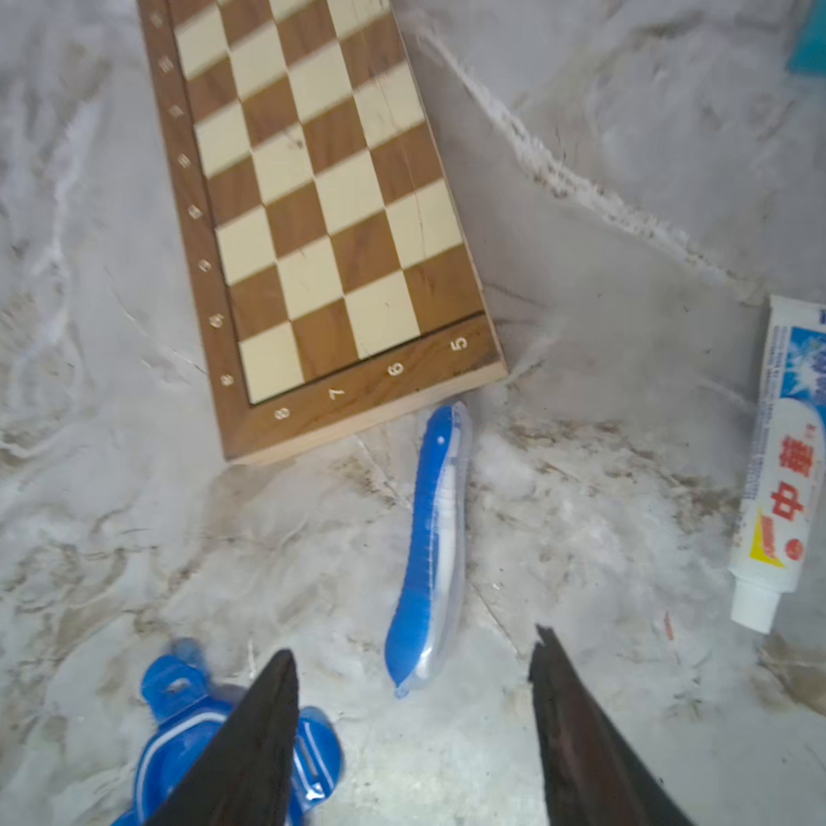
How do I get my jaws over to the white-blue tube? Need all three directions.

Right 120 millimetres, up 9 millimetres and forward 64 millimetres.

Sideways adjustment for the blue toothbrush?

Right 4 millimetres.

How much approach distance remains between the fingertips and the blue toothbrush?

About 78 millimetres.

